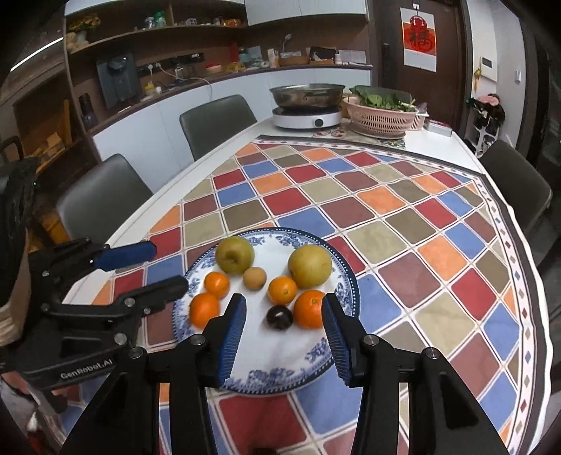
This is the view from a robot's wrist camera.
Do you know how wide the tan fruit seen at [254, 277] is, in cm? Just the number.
2.7
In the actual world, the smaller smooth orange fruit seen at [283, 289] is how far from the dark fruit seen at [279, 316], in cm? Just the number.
2.8
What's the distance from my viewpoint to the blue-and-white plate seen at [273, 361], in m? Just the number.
0.190
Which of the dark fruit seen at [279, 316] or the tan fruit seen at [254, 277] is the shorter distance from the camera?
dark fruit
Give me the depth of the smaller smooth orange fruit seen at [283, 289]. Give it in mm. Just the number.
216
